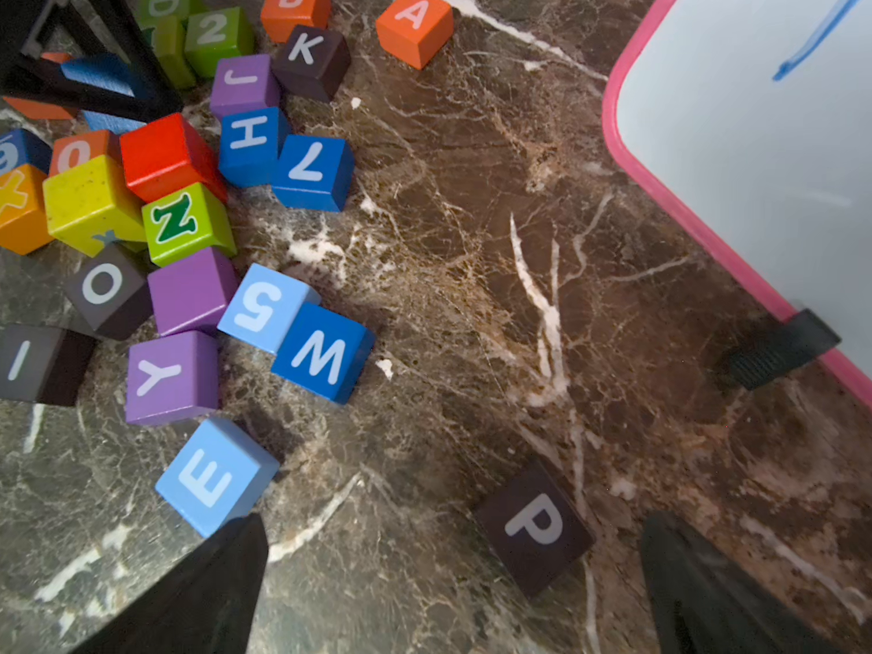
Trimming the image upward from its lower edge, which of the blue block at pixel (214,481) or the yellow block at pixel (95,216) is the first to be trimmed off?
the blue block
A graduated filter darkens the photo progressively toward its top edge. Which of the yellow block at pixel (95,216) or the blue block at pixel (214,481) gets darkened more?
the yellow block
